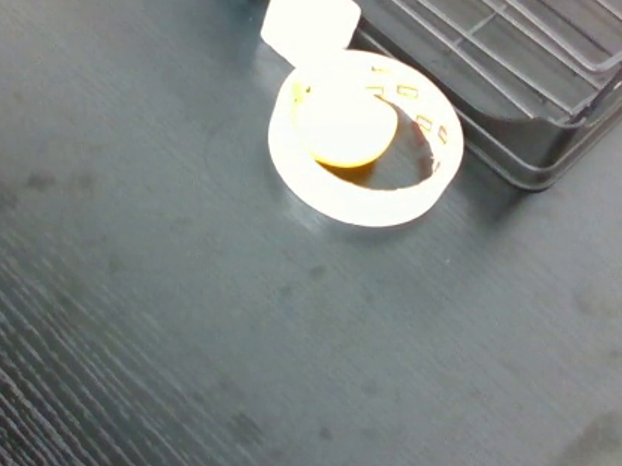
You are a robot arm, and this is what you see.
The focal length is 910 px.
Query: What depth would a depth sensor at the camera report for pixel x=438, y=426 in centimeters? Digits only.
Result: 38.4
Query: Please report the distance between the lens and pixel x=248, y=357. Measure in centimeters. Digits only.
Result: 37.7
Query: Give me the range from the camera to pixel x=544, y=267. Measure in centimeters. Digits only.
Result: 45.0
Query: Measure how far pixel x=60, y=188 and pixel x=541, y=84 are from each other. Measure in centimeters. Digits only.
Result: 24.7
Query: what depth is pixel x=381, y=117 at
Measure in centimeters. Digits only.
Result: 44.5
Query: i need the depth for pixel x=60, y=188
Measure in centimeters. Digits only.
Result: 39.7
